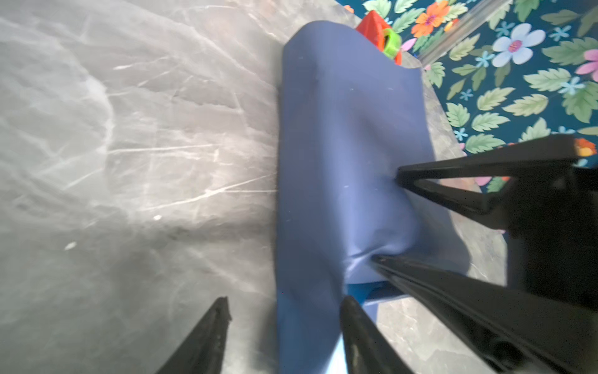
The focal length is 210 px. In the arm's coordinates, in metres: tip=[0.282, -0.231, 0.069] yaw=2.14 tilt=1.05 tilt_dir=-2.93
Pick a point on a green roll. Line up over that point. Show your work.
Green roll: at (393, 40)
Where the gripper would land: (237, 310)
Gap right in the picture ≈ 0.155 m
Gap up in the picture ≈ 0.298 m
Picture right, in the arm's axes = (cos(yaw), sin(yaw)) = (cos(2.14), sin(2.14)) = (-0.539, 0.842)
Picture up, in the arm's axes = (-sin(yaw), cos(yaw)) = (-0.842, -0.539)
Move = gap right × picture right + gap up × picture up = 0.155 × (-0.539, 0.842) + 0.298 × (-0.842, -0.539) = (-0.334, -0.030) m
Goal = tip + move = (0.282, -0.231) + (-0.334, -0.030) = (-0.052, -0.261) m
Distance to move = √((-0.334)² + (-0.030)²) = 0.335 m
Lined up before moving (within 0.02 m)? 0.335 ≥ 0.02, so no
